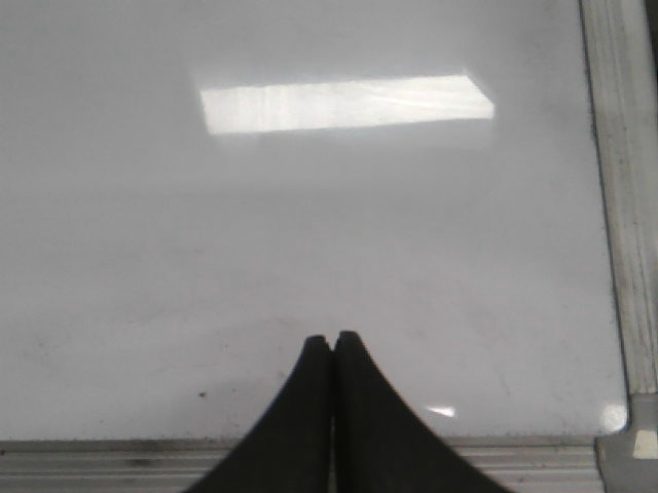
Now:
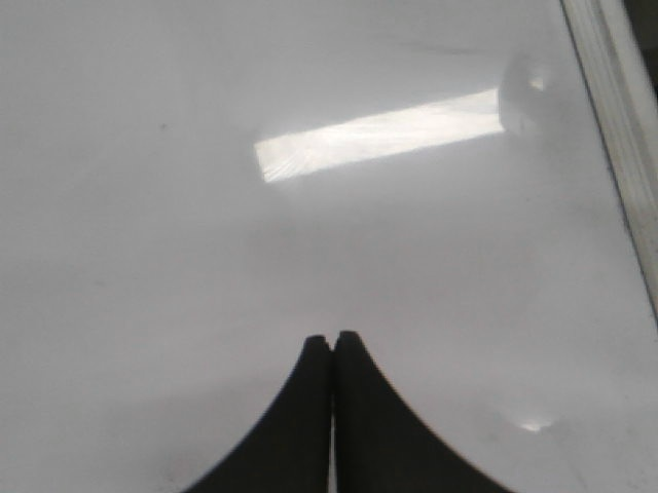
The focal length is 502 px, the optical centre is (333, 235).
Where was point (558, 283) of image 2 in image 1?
[515, 183]
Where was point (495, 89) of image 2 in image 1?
out of view
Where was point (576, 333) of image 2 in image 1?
[524, 236]
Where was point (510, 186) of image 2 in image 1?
[482, 75]
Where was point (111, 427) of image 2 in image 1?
out of view
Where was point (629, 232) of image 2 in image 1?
[595, 140]
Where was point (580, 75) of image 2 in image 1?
out of view
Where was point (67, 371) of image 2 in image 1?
out of view
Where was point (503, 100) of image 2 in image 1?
out of view
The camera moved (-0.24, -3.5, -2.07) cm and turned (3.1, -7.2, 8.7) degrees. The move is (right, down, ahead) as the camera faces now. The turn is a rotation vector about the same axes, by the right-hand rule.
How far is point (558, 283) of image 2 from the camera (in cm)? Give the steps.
Same point in image 1: (515, 183)
Lens distortion: small
With the camera's turn undone = (515, 183) rotated by (-3.1, 7.2, -8.7) degrees = (580, 175)
Parallax in y = 175 - 283 = -108 px
Pixels from centre = 175 - 235 = -60 px
Depth = (focal length × move down - pixels from centre × move ahead) / parallax = (502 × (-3.5) - (-60) × (-2.07)) / (-108) = (-1757 - 124.2) / (-108) = -1881.2 / (-108) = 17.4 cm
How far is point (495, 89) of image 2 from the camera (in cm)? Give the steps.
Same point in image 1: out of view, so can't triangulate
Estimated depth ≈ 19.4 cm
